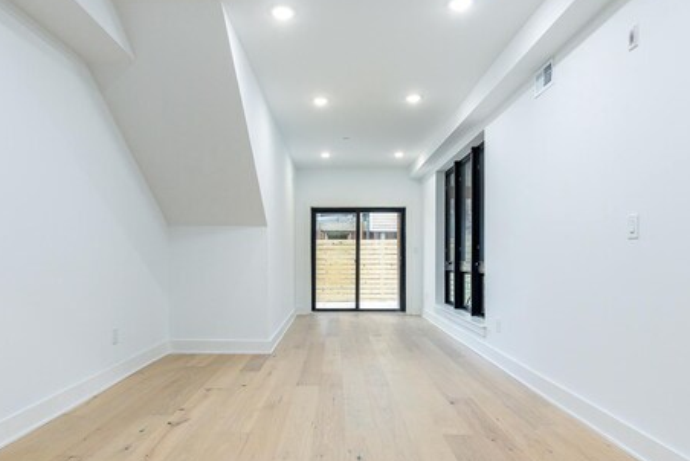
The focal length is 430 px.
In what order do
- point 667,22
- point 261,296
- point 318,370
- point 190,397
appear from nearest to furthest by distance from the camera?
point 667,22, point 190,397, point 318,370, point 261,296

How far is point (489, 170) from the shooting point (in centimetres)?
414

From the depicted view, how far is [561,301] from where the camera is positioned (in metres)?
2.75

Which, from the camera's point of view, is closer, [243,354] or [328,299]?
[243,354]

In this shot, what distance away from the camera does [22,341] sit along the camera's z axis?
220 centimetres

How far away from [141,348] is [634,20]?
3.99 meters

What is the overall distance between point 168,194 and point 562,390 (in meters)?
3.48

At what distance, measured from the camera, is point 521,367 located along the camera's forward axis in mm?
3250

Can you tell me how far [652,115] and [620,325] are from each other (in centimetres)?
101

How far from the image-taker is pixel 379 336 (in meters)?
5.09

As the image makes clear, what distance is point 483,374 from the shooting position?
344cm

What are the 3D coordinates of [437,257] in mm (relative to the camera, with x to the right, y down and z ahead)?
(1354, 410, 6346)

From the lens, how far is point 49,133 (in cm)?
251

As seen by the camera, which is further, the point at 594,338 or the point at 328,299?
the point at 328,299

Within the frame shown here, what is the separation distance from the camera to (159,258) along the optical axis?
4003 mm

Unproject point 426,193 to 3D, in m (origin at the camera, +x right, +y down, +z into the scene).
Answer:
(1.31, -0.58, 6.98)

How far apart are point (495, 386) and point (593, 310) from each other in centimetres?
103

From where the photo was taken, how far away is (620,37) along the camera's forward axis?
227 centimetres

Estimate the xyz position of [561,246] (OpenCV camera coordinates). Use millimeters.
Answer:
(1372, 110, 2769)

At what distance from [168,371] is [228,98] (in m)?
2.24

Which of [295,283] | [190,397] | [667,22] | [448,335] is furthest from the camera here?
[295,283]

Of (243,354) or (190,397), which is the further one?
(243,354)

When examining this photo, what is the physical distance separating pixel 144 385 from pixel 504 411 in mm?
2508
